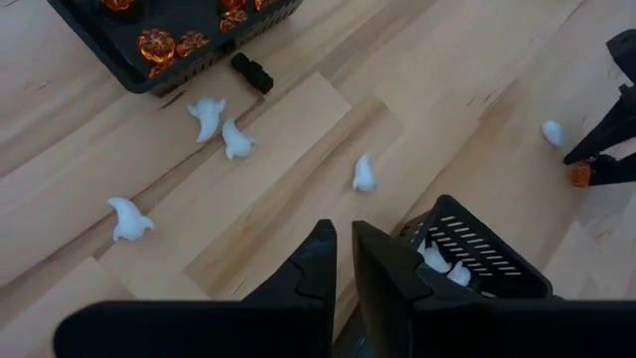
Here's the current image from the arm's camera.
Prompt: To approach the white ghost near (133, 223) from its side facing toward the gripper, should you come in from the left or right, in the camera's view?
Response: Right

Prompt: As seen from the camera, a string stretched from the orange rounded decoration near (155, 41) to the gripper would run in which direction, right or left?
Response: Right

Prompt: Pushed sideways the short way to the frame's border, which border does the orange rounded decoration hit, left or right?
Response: Left

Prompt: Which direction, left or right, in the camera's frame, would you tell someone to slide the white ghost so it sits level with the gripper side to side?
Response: Right

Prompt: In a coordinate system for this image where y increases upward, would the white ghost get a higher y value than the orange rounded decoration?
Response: No

